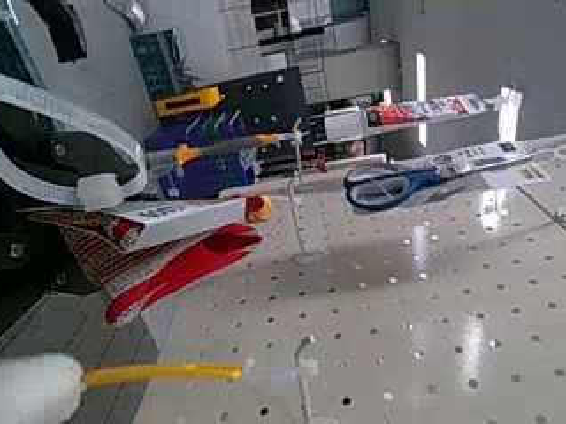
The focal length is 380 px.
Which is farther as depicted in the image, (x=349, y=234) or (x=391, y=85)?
(x=391, y=85)

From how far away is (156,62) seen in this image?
260.2cm

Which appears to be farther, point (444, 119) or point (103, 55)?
point (103, 55)

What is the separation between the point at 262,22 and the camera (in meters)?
5.593

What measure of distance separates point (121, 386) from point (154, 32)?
241.7 cm

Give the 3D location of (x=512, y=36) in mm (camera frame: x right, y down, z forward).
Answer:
(1602, -1236, 2563)

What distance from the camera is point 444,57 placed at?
374.4cm

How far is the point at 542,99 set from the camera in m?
2.351

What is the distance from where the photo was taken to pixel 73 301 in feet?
2.108

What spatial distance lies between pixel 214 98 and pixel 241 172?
65.3cm

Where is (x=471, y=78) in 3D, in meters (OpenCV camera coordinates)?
(1.664, -1.183, 3.267)

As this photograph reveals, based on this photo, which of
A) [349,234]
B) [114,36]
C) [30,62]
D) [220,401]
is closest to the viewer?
[30,62]

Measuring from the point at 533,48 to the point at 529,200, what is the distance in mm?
2568

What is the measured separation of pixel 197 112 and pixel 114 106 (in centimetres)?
65.1

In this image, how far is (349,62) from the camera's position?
528.6cm

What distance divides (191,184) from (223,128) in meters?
0.437

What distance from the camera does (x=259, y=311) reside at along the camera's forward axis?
0.354 meters

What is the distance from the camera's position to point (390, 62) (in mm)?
5334

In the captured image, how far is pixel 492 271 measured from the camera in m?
0.336

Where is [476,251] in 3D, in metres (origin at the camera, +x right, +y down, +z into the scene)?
(0.191, 0.039, 0.365)

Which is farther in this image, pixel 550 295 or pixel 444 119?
pixel 444 119

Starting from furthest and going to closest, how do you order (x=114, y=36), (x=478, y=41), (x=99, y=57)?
(x=478, y=41) → (x=114, y=36) → (x=99, y=57)

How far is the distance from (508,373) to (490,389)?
1.9 centimetres
